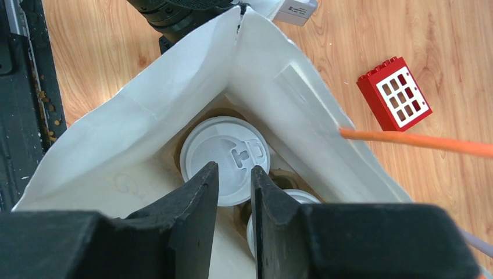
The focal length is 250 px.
Question: Going 200 mm along the direction the fingers point: short of the white lid at (225, 142) still? Yes or no?
Answer: no

Question: If I wanted my jaws lined up with the white lid at (225, 142), how far would I slide sideways? A rough figure will do.
Answer: 14 mm left

